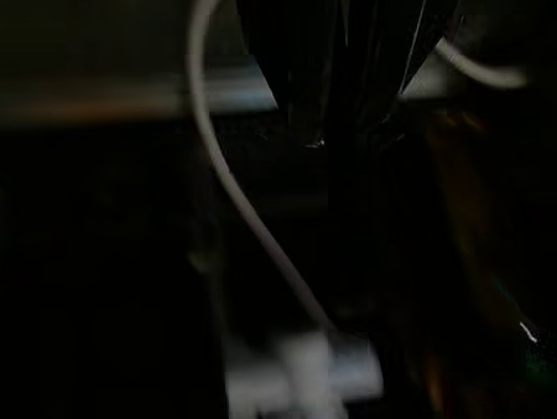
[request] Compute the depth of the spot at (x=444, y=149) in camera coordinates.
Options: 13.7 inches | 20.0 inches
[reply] 20.0 inches
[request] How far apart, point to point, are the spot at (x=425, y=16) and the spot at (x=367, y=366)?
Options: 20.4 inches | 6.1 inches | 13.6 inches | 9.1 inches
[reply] 9.1 inches
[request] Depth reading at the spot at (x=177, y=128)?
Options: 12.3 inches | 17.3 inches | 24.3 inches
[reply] 17.3 inches
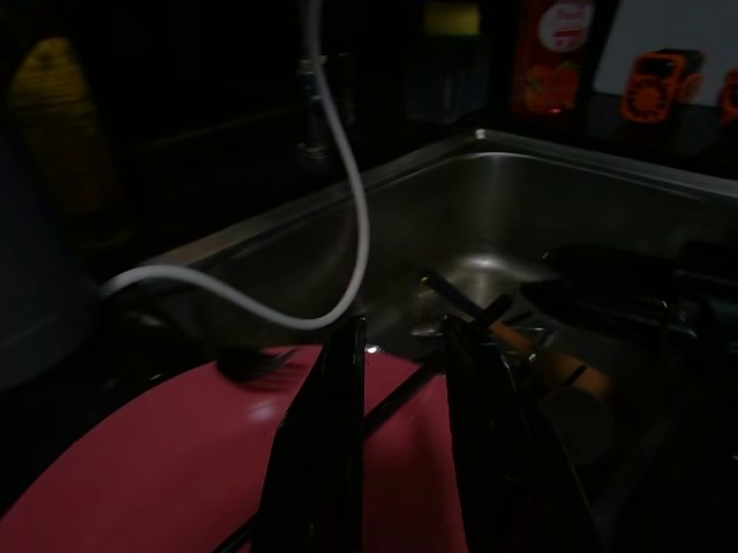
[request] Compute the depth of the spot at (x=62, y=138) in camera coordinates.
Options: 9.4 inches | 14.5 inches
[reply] 14.5 inches
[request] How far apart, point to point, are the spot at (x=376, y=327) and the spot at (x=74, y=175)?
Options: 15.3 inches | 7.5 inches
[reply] 15.3 inches
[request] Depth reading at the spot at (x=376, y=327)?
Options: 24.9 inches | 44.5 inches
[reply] 24.9 inches
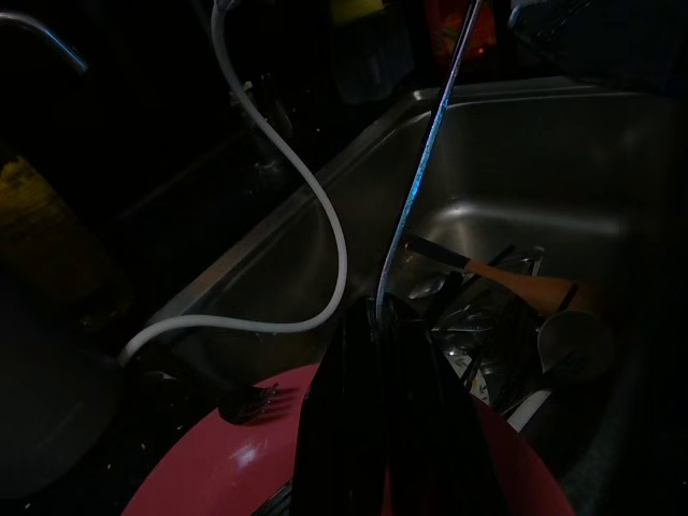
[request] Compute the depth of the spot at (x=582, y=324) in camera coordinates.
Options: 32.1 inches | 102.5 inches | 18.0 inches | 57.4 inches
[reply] 18.0 inches
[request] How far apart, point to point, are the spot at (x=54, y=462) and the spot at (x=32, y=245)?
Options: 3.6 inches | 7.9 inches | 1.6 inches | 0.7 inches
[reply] 7.9 inches
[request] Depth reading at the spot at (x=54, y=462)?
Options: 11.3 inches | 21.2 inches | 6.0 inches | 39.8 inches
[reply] 11.3 inches
